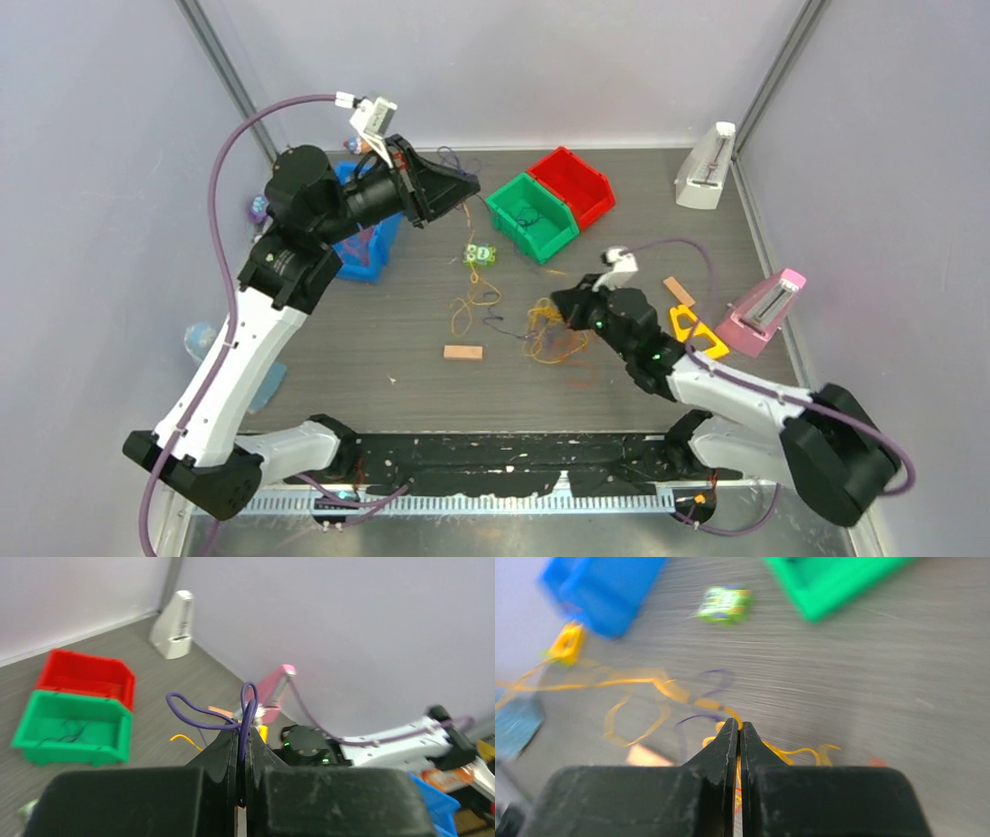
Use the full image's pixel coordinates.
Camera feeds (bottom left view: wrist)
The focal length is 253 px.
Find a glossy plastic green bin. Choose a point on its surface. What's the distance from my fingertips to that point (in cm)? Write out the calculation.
Where the fingertips would meet: pixel (242, 728), depth ~ 14.9 cm
Glossy plastic green bin: pixel (76, 744), depth ~ 44.8 cm
Forward = object depth - fingertip depth = 44.8 - 14.9 = 29.9 cm
Right of the fingertips ~ -30.4 cm
Down from the fingertips ~ 6.6 cm
Straight-line distance = sqrt(forward**2 + right**2 + down**2) = sqrt(29.9**2 + (-30.4)**2 + 6.6**2) = 43.1 cm
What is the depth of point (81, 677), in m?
0.612
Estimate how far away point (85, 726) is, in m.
0.547
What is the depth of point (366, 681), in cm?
75.8
